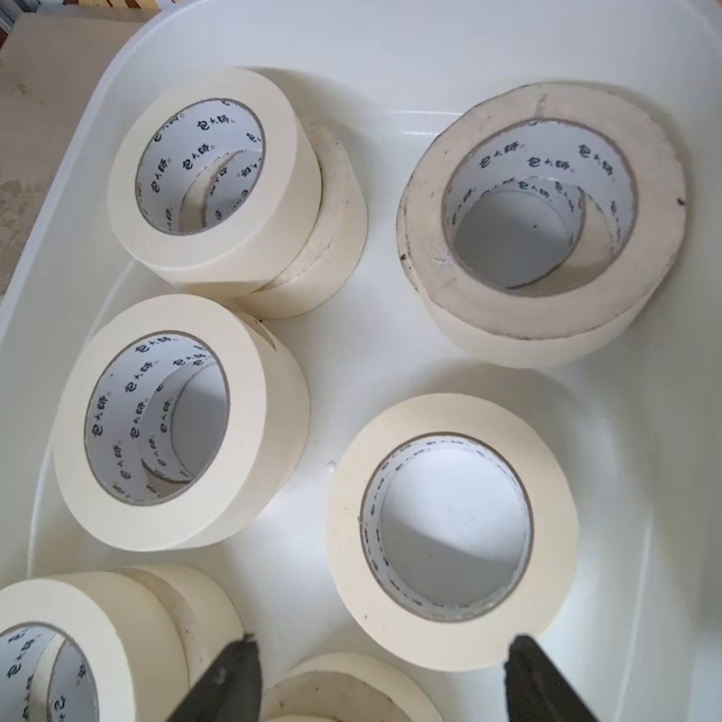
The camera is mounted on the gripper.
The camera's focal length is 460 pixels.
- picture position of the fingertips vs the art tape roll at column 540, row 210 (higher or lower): Lower
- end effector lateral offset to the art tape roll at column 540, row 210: Right 10 cm
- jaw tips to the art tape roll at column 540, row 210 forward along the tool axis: 23 cm
